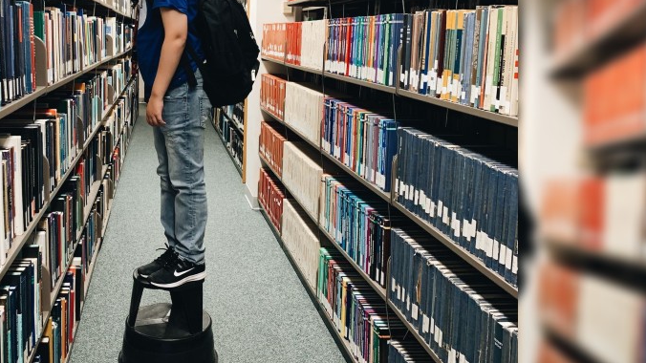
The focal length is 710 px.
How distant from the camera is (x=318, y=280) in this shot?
11.0 feet

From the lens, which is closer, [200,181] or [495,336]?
[495,336]

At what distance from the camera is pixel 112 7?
14.8ft

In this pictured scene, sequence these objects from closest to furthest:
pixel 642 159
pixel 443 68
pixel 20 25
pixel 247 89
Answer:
pixel 642 159
pixel 20 25
pixel 443 68
pixel 247 89

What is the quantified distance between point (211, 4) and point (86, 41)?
4.01ft

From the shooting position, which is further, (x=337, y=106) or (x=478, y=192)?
(x=337, y=106)

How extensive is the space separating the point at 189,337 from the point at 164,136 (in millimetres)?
701

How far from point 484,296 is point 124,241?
261 centimetres

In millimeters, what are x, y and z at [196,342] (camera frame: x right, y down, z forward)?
(-450, 553, 2478)

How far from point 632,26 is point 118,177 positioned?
526 cm

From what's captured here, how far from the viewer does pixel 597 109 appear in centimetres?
59

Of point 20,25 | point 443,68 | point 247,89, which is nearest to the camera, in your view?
point 20,25

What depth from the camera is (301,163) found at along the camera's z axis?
12.3ft

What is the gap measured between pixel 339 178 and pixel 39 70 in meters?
1.70

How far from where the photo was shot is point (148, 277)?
2.39 meters

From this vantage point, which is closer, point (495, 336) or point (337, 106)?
point (495, 336)

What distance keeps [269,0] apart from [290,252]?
2.10 meters

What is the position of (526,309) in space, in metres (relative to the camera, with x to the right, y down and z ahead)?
(0.18, 0.11, 0.70)

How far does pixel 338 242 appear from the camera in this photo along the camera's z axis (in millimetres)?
3064

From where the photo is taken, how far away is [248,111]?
534 centimetres

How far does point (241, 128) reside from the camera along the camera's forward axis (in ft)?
22.1

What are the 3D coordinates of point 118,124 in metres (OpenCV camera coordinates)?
(-1.69, -0.47, 5.63)

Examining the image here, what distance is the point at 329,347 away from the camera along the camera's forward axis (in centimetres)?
297
